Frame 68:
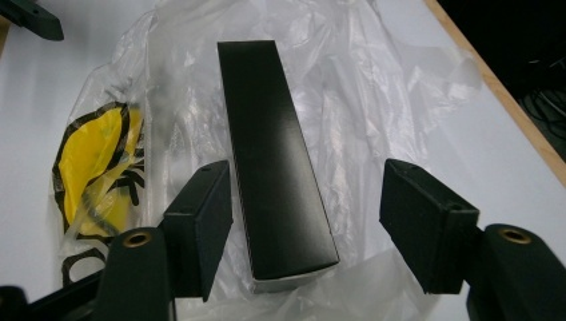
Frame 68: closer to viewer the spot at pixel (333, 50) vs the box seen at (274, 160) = box seen at (274, 160)
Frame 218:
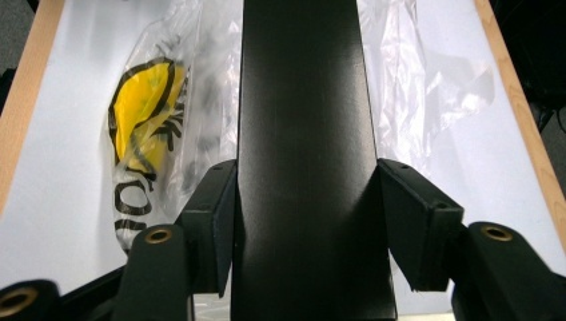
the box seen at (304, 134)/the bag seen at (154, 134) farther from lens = bag
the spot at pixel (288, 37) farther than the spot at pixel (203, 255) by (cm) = 5
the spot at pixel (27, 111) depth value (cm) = 24
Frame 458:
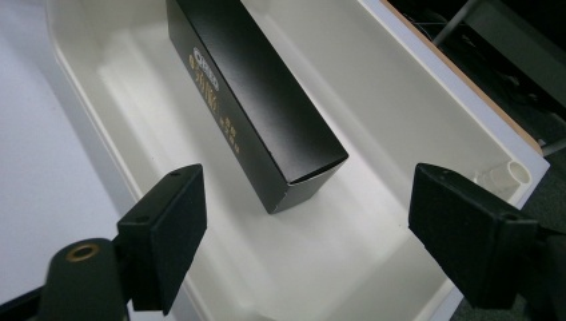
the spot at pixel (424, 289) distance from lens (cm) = 14
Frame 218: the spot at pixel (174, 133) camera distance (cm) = 23
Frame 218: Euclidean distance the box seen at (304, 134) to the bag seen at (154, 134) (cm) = 17
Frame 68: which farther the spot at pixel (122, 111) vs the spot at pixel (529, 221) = spot at pixel (529, 221)
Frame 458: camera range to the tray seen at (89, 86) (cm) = 20
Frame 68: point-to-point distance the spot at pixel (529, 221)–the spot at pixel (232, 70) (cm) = 30
